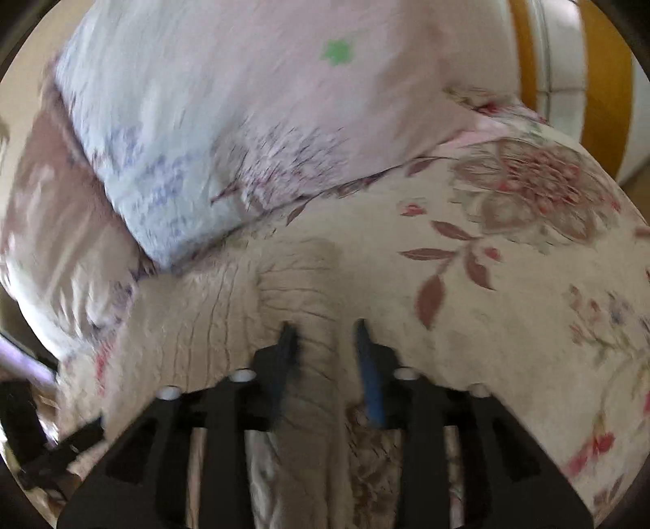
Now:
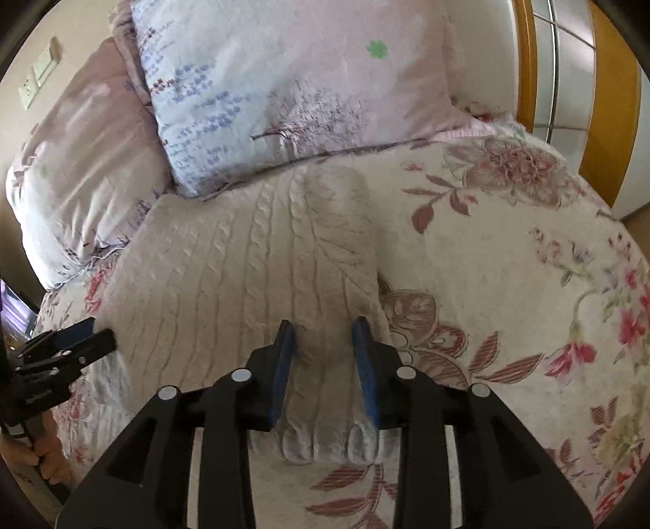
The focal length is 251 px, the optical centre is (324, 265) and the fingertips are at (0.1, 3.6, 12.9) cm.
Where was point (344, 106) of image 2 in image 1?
[311, 141]
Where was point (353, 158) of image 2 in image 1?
[336, 201]
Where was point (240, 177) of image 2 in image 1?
[211, 243]
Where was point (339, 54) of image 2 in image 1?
[287, 72]
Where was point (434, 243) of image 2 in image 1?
[445, 347]
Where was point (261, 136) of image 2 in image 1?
[218, 198]
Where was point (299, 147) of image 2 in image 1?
[268, 200]
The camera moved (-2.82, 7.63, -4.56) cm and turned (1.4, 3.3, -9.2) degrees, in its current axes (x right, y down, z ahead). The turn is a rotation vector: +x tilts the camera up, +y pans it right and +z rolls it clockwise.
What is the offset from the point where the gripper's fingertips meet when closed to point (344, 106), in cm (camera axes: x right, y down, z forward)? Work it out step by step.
Same point in image 1: (311, 141)
Lens distortion: too large to triangulate
Depth ~ 23.7 cm
Right of the camera ~ 2.2 cm
Down from the camera ~ -17.6 cm
From the fingertips = (right, down, depth) - fingertips = (2.2, -17.6, 23.7) - (0.1, 3.6, 12.9) = (2.1, -21.2, 10.8) cm
Between the fingers? no
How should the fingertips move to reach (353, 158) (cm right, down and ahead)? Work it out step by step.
Same point in image 1: (336, 201)
Lens distortion: too large to triangulate
Depth ~ 28.7 cm
Right of the camera ~ 3.5 cm
Down from the camera ~ -13.1 cm
From the fingertips = (right, down, depth) - fingertips = (3.5, -13.1, 28.7) - (0.1, 3.6, 12.9) = (3.4, -16.7, 15.8) cm
Between the fingers? no
